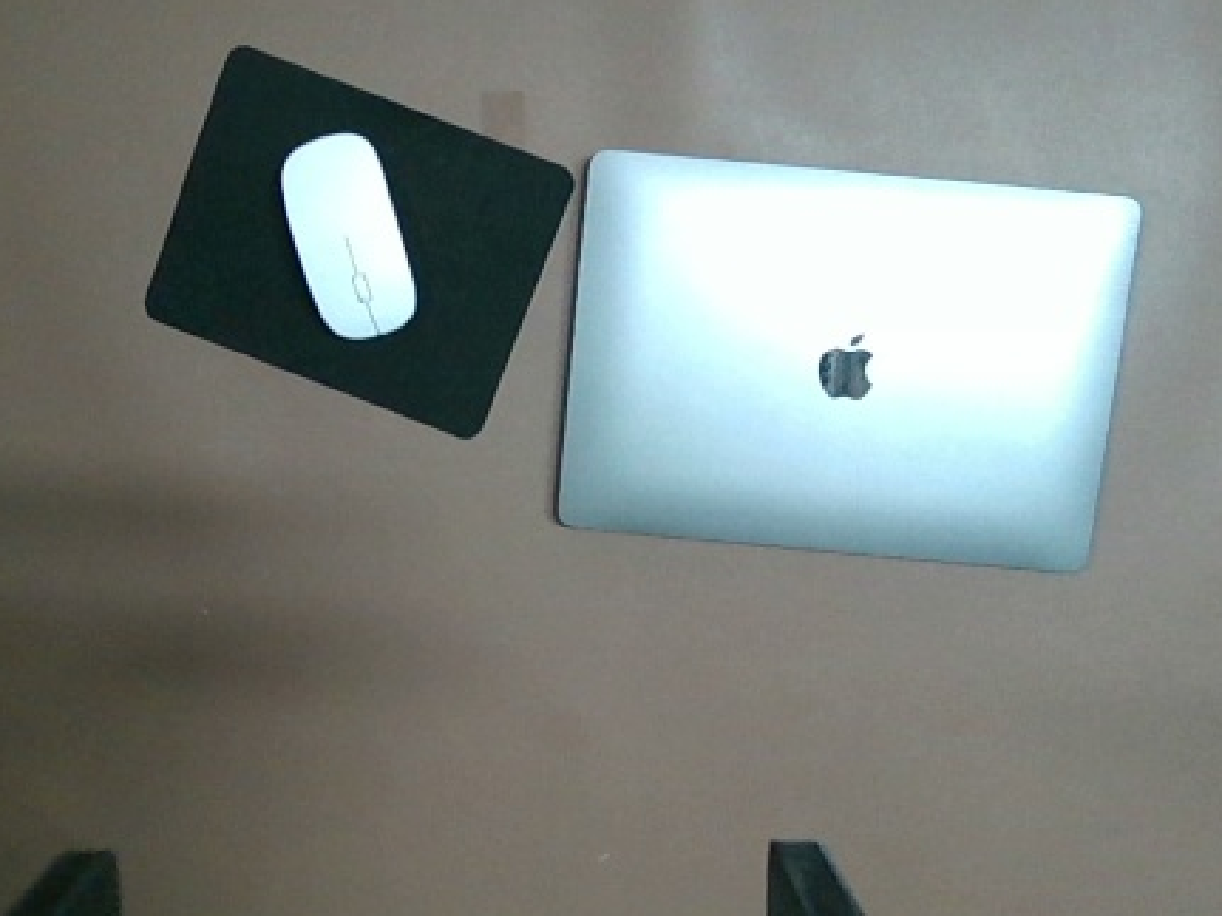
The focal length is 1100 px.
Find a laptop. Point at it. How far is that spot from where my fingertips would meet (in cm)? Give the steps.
Where the fingertips would meet: at (450, 869), depth ≈ 16.4 cm
Laptop: at (829, 358), depth ≈ 61.1 cm
Ahead = object depth − fingertip depth = 61.1 − 16.4 = 44.7 cm
Right of the fingertips ≈ 18.3 cm
Down from the fingertips ≈ -11.6 cm
Straight-line distance = √(ahead² + right² + down²) = √(44.7² + 18.3² + (-11.6)²) = 49.7 cm
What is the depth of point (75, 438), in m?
0.644
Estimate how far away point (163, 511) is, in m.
0.647
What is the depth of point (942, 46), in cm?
59.6
